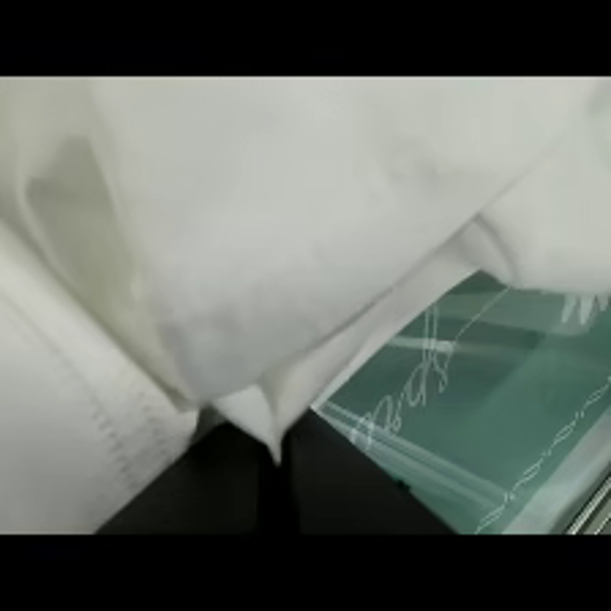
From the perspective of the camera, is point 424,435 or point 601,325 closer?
point 424,435

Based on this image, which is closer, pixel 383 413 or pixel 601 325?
pixel 383 413

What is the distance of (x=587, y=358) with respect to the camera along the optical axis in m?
0.356

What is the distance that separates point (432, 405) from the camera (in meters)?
0.268

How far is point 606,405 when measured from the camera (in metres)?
0.391

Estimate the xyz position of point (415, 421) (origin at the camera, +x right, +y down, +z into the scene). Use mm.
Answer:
(53, 42, 263)

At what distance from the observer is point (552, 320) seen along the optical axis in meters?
0.316

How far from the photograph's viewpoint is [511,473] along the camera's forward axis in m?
0.329

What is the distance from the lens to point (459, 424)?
28.5 cm

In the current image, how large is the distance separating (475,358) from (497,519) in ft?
0.335

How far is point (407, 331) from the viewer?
245 mm

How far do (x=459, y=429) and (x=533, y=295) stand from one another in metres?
0.071

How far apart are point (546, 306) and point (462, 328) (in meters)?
0.066

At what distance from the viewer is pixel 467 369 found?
27.8 centimetres

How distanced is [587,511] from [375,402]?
0.792 feet

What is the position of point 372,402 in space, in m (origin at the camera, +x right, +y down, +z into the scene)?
(0.032, 0.032, 0.242)

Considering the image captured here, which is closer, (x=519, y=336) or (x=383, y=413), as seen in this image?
(x=383, y=413)

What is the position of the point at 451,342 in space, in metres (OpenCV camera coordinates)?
(0.068, 0.011, 0.265)

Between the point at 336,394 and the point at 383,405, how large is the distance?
2.7 cm

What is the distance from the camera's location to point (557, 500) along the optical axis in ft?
1.235
